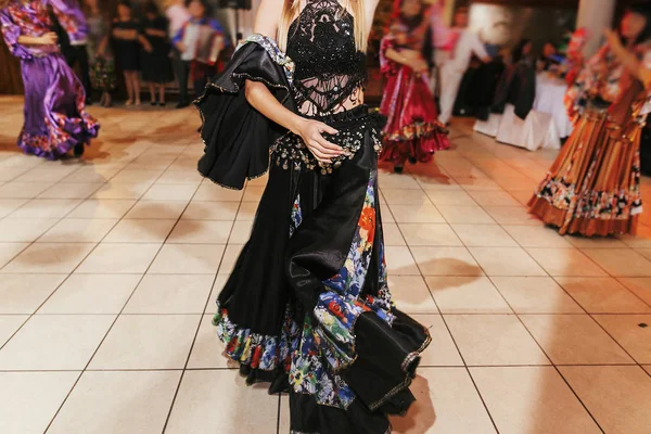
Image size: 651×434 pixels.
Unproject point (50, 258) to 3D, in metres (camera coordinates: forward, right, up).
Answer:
(2.93, -1.70, -0.26)

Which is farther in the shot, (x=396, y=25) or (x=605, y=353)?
(x=396, y=25)

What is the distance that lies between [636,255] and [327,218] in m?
2.84

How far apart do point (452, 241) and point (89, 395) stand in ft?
8.04

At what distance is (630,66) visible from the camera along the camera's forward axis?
3.01 m

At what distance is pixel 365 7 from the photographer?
150 cm

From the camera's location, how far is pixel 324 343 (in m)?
1.54

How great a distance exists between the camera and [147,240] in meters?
3.22

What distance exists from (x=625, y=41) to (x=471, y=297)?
1915 millimetres

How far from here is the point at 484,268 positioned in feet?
9.91

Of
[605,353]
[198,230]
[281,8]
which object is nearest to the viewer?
[281,8]

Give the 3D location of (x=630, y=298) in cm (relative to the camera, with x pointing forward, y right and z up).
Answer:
(275, 177, -47)

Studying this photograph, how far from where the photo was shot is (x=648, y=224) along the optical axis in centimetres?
395

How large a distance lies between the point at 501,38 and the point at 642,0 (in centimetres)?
635

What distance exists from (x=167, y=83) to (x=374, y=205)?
8484mm

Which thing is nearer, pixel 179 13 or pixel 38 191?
pixel 38 191

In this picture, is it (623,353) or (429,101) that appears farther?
(429,101)

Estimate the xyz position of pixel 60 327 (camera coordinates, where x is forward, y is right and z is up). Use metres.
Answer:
(2.29, -1.28, -0.53)

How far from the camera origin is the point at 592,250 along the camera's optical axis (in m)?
3.40

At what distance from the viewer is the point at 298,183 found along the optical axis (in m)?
1.65

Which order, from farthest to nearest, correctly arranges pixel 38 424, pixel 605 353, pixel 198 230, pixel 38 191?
pixel 38 191 → pixel 198 230 → pixel 605 353 → pixel 38 424

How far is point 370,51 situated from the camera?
890cm

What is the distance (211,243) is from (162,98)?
6455 mm
